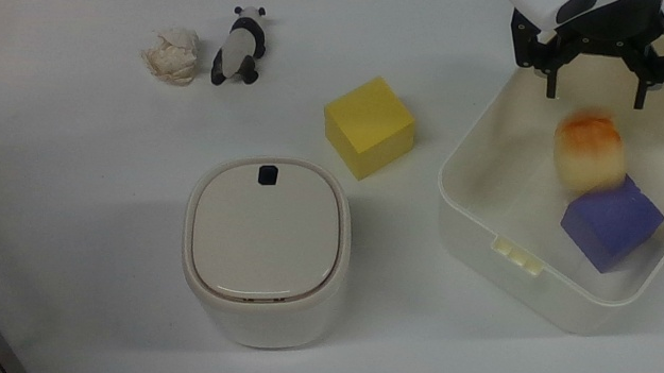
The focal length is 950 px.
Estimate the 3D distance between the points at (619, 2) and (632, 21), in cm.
2.6
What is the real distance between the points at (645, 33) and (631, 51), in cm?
1.7
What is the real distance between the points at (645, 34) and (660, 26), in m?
0.012
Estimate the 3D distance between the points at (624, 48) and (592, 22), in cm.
5.6
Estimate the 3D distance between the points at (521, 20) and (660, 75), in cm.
12.5
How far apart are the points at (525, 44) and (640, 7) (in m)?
0.114
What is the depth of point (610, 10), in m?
0.655
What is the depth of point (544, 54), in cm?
77.1
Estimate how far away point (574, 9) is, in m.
0.615
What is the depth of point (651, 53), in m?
0.756
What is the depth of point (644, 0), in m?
0.649
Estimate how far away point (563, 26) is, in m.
0.722
